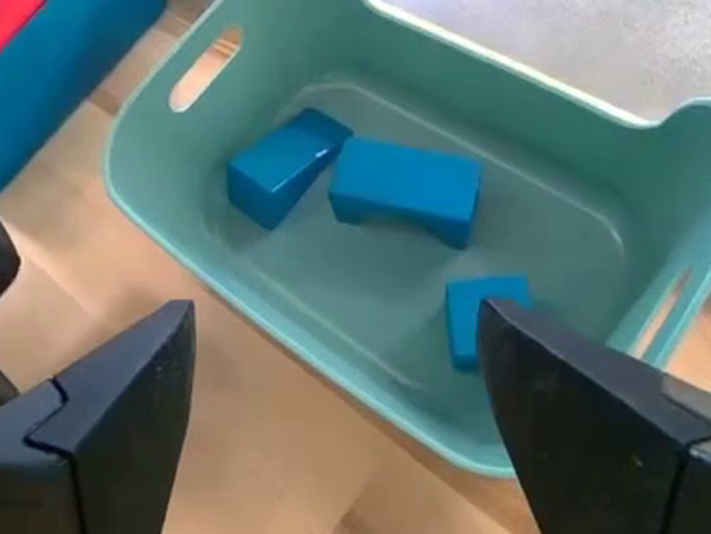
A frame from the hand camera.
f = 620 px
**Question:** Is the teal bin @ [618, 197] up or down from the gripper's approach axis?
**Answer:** In the end effector's frame, the vertical direction toward the teal bin @ [618, 197] is down.

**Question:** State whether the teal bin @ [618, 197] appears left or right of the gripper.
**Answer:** I'm going with right.

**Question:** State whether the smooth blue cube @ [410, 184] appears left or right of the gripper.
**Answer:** I'm going with right.

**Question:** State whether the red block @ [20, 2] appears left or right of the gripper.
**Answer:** I'm going with left.

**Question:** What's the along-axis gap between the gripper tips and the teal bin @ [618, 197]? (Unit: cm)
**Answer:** 14.8 centimetres or so.

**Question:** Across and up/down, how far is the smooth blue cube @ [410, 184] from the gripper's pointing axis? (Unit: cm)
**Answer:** It's 4.2 centimetres to the right and 2.3 centimetres down in the gripper's frame.

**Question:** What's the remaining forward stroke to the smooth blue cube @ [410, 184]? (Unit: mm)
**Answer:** 153 millimetres along the approach axis.

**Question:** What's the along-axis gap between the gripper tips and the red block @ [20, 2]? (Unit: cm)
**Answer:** Approximately 28.4 centimetres.

